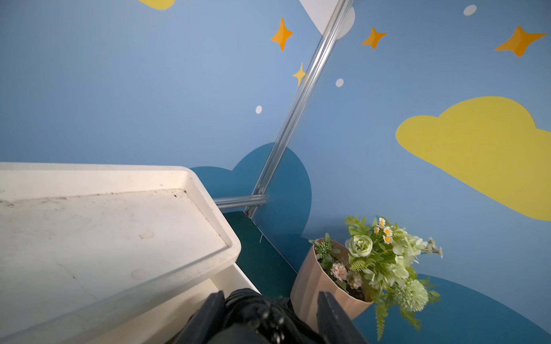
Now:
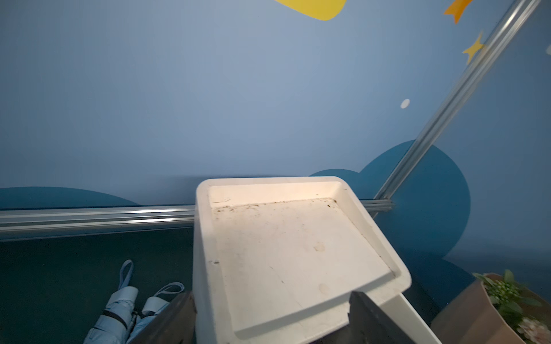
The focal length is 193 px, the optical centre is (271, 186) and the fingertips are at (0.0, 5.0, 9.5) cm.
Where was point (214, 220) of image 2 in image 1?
out of view
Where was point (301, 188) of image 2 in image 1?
[134, 178]
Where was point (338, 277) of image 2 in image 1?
[162, 260]
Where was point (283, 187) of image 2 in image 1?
[104, 176]
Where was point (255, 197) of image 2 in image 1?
[57, 188]
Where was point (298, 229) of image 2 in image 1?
[122, 219]
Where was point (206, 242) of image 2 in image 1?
out of view
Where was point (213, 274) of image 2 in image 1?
out of view
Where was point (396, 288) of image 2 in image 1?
[222, 258]
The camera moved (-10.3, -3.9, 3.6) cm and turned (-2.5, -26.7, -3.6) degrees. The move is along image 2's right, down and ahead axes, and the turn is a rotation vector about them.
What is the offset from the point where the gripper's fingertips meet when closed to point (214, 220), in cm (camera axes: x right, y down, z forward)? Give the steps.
Match in image 1: out of view, so can't triangulate
Depth ≈ 25.5 cm
Right of the camera ≈ -7.6 cm
Down from the camera ≈ 4.1 cm
From the fingertips = (right, down, depth) − fingertips = (-7.6, 4.1, 25.5) − (0.0, 5.0, 9.5) = (-7.6, -0.9, 16.0) cm
If I closed now, would that point be between the fingertips? no
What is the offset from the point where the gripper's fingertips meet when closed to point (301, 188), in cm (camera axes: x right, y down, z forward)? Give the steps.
Match in image 1: (134, 178)
Lens distortion: small
With the camera's turn undone = (134, 178) rotated by (2.5, 26.7, 3.6) degrees = (242, 167)
Disparity in x = 242 − 301 = -59 px
Pixels from centre = 242 − 271 = -29 px
Depth = (focal length × move right − pixels from centre × move ahead) / disparity = (193 × (-10.3) − (-29) × 3.6) / (-59) = (-1987.9 − (-104.4)) / (-59) = -1883.5 / (-59) = 31.9 cm
Right of the camera ≈ 4.8 cm
Down from the camera ≈ 0.3 cm
From the fingertips = (right, down, depth) − fingertips = (4.8, 0.3, 31.9) − (0.0, 5.0, 9.5) = (4.8, -4.7, 22.4) cm
If I closed now, would that point be between the fingertips? no
